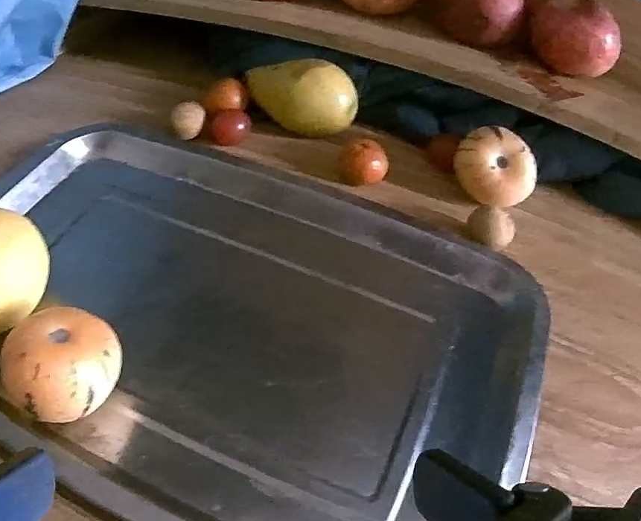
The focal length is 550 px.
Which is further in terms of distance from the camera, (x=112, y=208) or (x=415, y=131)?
(x=415, y=131)

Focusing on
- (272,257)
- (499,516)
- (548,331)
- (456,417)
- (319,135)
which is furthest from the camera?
(319,135)

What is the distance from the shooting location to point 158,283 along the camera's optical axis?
26.4 centimetres

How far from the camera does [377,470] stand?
211 millimetres

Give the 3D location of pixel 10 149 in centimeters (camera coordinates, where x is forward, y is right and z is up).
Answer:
(33.2, -20.6, 8.1)

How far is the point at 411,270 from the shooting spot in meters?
0.29

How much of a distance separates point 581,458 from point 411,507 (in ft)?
0.29

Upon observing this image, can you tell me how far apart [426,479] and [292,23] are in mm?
319

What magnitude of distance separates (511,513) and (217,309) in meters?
0.19

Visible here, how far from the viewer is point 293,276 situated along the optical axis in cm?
27.7

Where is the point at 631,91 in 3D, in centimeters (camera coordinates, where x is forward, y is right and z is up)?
(36.3, 23.9, 13.1)

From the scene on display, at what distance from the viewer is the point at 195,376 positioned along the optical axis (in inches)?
9.05

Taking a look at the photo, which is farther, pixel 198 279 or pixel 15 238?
pixel 198 279

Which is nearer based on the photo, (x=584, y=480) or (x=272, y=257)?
(x=584, y=480)

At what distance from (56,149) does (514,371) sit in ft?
0.93

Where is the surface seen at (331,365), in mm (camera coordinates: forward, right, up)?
(244, 5, -46)

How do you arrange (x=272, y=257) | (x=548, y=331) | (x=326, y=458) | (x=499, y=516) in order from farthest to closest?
(x=272, y=257) > (x=548, y=331) > (x=326, y=458) > (x=499, y=516)

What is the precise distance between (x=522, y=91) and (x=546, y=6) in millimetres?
73

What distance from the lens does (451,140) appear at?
357 mm

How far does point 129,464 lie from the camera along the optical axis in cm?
19.6

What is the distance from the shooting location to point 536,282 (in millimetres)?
281

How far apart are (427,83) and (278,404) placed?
0.776ft

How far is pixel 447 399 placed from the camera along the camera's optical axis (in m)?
0.24
